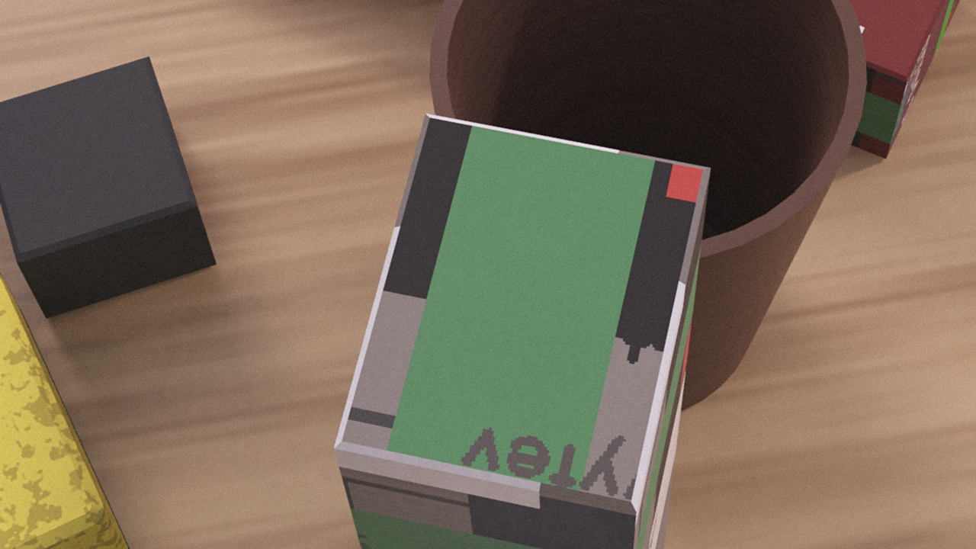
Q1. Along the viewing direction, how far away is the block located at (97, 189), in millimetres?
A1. around 469 millimetres

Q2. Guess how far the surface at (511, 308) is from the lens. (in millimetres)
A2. around 273 millimetres

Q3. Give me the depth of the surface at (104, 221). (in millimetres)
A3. around 466 millimetres

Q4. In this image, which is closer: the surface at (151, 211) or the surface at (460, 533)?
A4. the surface at (460, 533)

